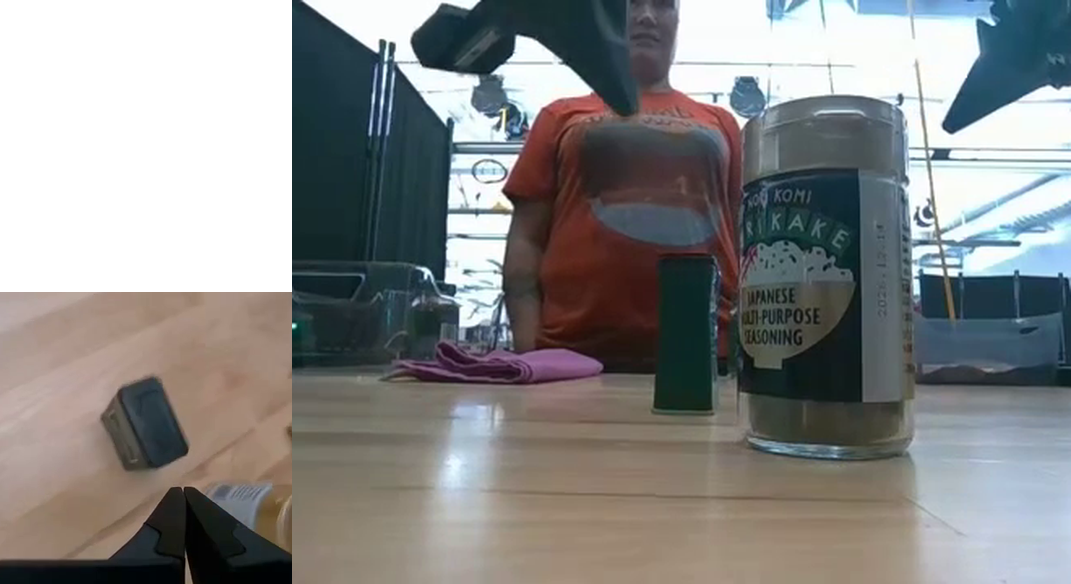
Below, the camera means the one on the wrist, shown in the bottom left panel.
Determine the left-right offset of the dark rectangular block at (145,426) from the fingertips. Measure in mm. Return JSON. Positive means left.
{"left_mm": 14}
How far ahead of your fingertips is the dark rectangular block at (145,426), counting only the way the gripper faces in mm? Return JSON.
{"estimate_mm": 78}
